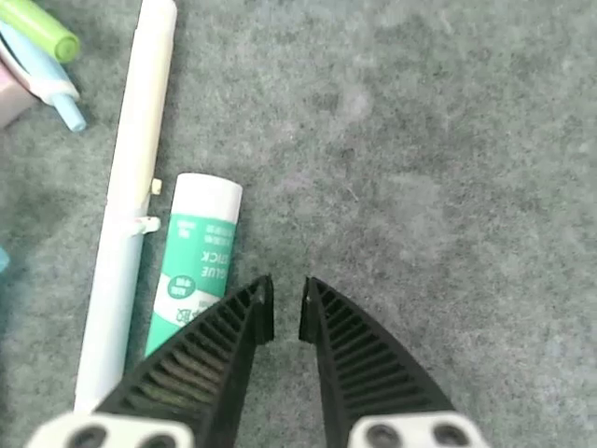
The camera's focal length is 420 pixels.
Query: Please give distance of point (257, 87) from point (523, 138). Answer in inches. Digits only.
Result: 3.8
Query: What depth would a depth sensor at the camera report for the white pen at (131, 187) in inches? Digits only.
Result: 5.1
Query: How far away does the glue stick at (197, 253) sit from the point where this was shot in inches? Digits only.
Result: 4.8
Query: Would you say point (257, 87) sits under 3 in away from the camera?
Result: no
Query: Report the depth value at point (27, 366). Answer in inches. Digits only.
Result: 5.1
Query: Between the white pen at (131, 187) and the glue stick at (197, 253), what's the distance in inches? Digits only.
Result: 1.2
